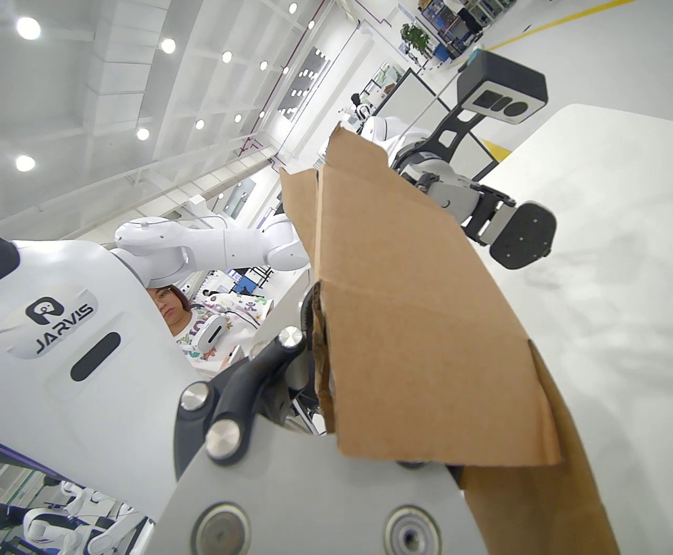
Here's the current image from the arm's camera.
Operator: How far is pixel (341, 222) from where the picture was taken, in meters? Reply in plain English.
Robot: Pixel (341, 222) appears at a camera distance of 0.095 metres.
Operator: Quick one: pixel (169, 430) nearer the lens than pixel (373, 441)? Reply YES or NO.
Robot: NO
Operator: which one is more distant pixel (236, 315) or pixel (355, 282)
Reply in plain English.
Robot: Between pixel (236, 315) and pixel (355, 282), the more distant from the lens is pixel (236, 315).
